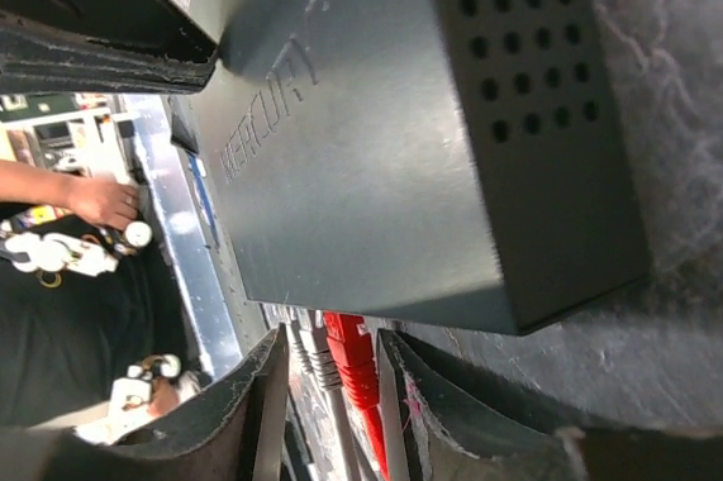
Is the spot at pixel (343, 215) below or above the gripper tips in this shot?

Above.

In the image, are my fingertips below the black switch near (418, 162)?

Yes.

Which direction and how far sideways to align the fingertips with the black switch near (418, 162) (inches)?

0.5in right.

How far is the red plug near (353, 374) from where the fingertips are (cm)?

1.2cm.

